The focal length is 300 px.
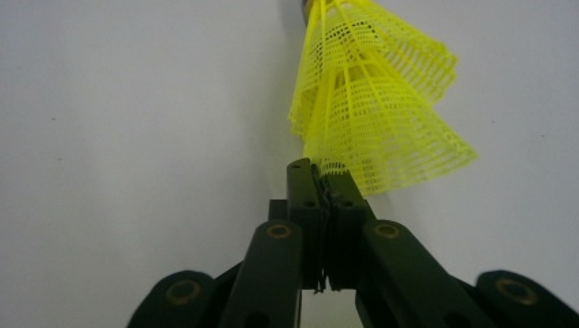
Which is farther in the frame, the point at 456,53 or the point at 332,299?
the point at 456,53

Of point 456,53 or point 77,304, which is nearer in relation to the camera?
point 77,304

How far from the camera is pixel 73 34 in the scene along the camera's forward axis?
120 mm

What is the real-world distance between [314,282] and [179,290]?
0.119ft

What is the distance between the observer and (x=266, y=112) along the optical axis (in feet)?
0.45

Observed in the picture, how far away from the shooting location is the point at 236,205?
126 mm

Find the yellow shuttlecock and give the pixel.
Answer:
(369, 108)

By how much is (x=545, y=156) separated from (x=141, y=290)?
225 millimetres

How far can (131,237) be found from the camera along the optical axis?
114 millimetres

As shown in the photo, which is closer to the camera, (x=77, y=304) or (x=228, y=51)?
(x=77, y=304)

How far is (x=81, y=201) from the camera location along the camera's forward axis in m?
0.11

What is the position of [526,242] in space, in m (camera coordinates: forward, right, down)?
(0.162, 0.131, 0.043)

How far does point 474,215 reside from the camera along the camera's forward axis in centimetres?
15.6

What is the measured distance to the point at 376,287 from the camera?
0.215 feet

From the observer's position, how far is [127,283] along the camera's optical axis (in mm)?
112

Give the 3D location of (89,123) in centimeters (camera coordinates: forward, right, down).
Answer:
(11.6, -7.9, -1.6)

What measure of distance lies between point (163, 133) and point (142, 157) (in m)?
0.01

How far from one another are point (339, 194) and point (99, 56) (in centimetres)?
11.3
